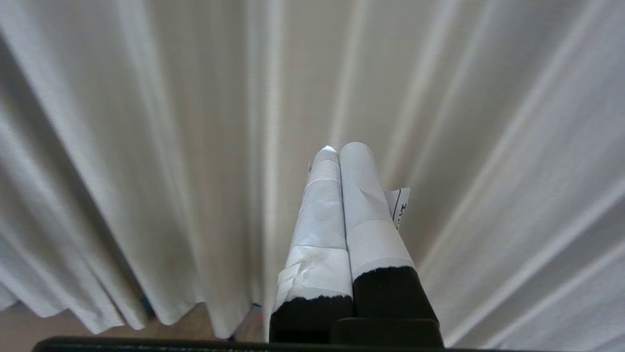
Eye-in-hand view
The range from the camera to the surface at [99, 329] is 96.9 centimeters.
